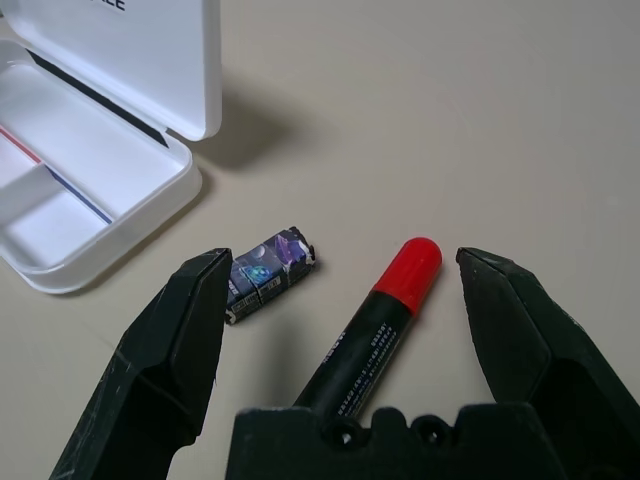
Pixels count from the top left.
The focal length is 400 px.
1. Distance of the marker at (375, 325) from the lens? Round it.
about 13 centimeters
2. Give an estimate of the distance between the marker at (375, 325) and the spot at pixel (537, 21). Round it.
about 26 centimeters
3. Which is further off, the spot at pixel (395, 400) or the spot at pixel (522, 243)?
the spot at pixel (522, 243)
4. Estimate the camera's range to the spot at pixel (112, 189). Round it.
about 18 centimeters
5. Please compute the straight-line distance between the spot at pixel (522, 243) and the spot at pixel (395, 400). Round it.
about 8 centimeters
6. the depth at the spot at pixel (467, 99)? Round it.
about 22 centimeters
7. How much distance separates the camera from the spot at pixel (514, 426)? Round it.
about 6 centimeters
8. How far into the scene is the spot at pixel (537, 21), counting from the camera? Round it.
about 27 centimeters
